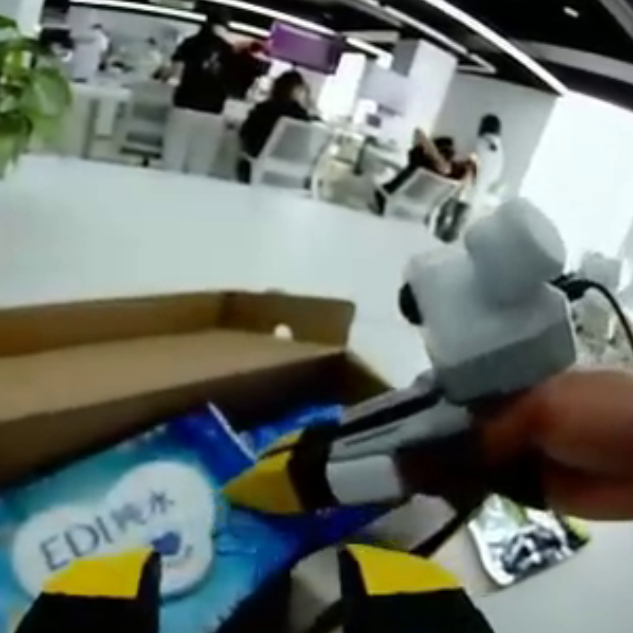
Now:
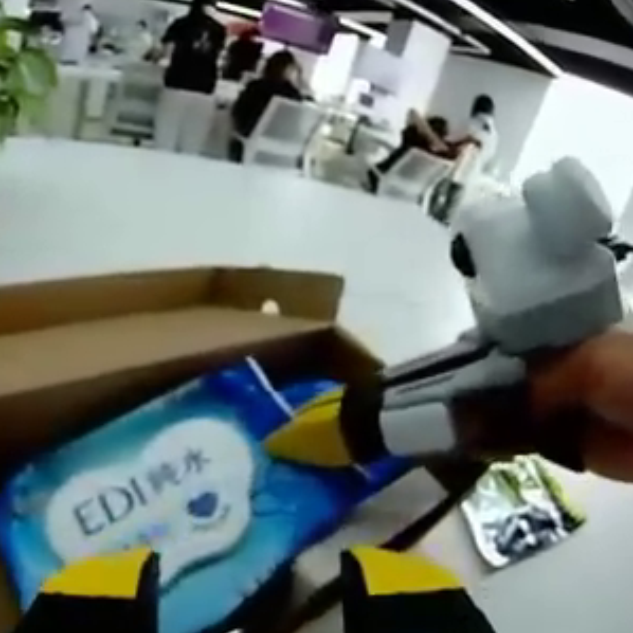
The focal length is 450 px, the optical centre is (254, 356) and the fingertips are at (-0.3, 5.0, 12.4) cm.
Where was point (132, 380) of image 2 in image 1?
[143, 406]
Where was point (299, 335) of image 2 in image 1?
[311, 360]
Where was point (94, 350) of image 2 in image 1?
[109, 373]
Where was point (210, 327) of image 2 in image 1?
[223, 351]
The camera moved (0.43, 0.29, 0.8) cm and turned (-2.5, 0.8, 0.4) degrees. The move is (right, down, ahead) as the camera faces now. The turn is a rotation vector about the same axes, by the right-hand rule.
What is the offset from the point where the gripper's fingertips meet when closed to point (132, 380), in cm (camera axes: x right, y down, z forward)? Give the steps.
Same point in image 1: (143, 406)
Lens distortion: too large to triangulate
Depth ~ 23.4 cm
Right of the camera ~ -6.5 cm
Down from the camera ~ 1.3 cm
From the fingertips = (right, down, depth) - fingertips = (-6.5, 1.3, 23.4) - (-0.3, 5.0, 12.4) = (-6.2, -3.7, 11.0) cm
Between the fingers? no
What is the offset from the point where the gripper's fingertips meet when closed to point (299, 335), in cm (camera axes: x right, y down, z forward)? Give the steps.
Same point in image 1: (311, 360)
Lens distortion: small
With the camera's turn undone = (311, 360) rotated by (2.5, -0.8, -0.4) degrees = (305, 340)
Parallax in x = 305 - 299 = 6 px, too small to triangulate
Depth ~ 30.2 cm
Right of the camera = (x - centre x) * depth / focal length = (299 - 254) * 30.2 / 450 = 3.0 cm
Down from the camera = (y - centre y) * depth / focal length = (335 - 356) * 30.2 / 450 = -1.4 cm
From the fingertips = (right, down, depth) - fingertips = (3.0, -1.4, 30.2) - (-0.3, 5.0, 12.4) = (3.3, -6.4, 17.8) cm
Between the fingers? no
